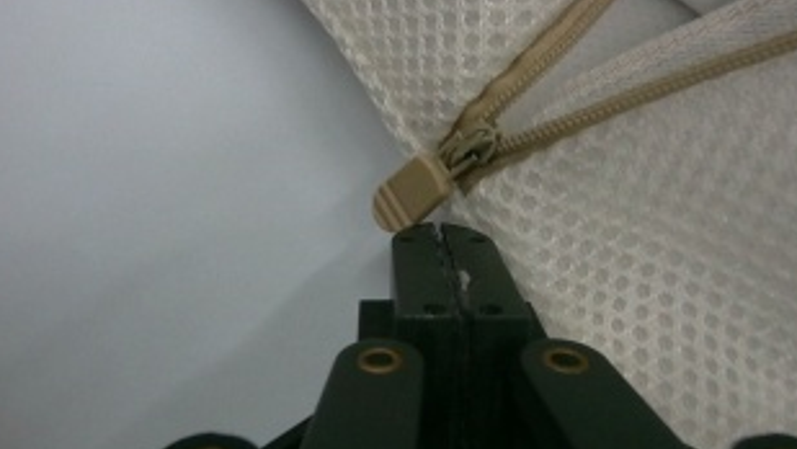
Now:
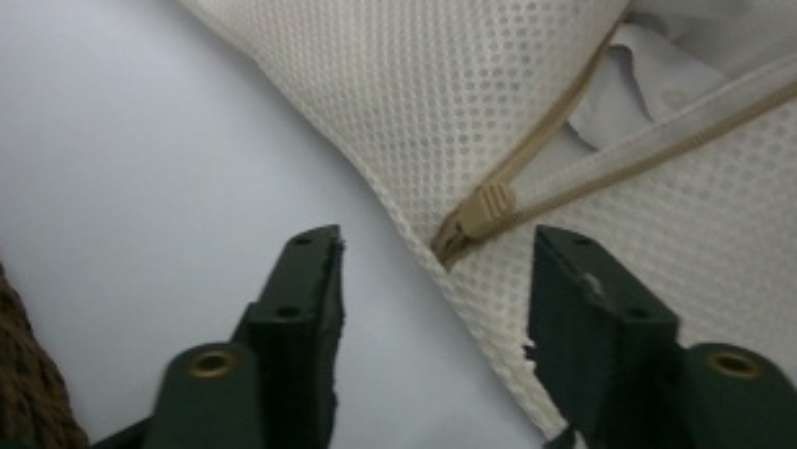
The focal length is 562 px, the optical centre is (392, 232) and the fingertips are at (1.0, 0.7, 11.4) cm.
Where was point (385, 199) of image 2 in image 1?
[364, 74]
